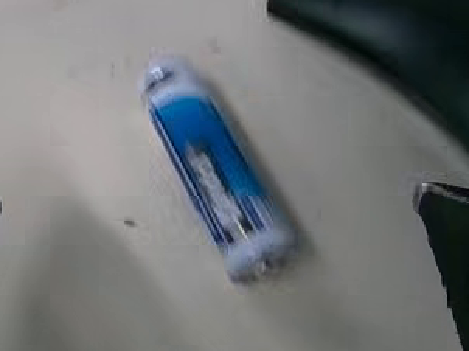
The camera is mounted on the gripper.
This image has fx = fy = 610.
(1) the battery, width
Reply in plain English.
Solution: I'd estimate 1.5cm.
